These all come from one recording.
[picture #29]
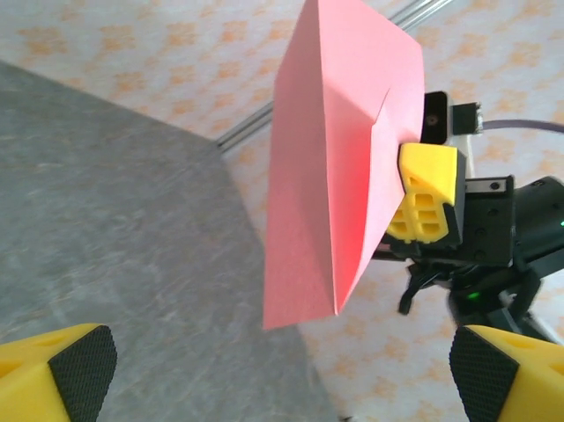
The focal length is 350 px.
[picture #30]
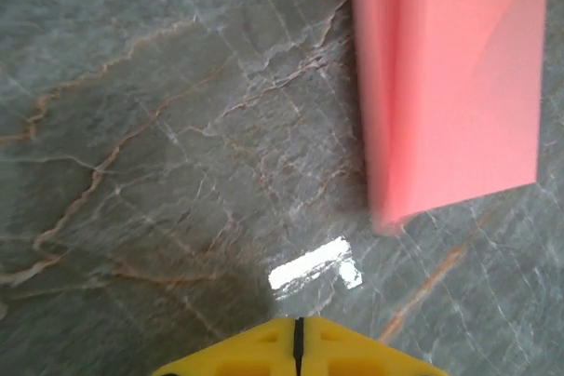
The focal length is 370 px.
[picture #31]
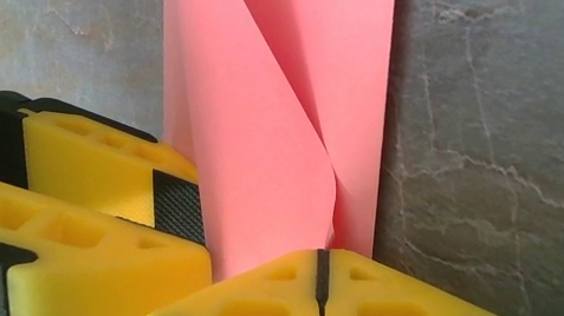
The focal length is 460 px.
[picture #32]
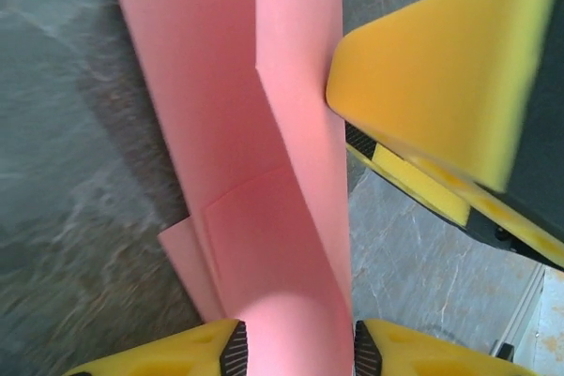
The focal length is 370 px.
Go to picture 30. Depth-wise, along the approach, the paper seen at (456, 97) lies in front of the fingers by 55 mm.
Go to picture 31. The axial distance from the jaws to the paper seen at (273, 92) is 22 mm.
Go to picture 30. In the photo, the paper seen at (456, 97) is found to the right of the gripper.
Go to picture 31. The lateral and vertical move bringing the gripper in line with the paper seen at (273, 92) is 12 mm left and 30 mm up.
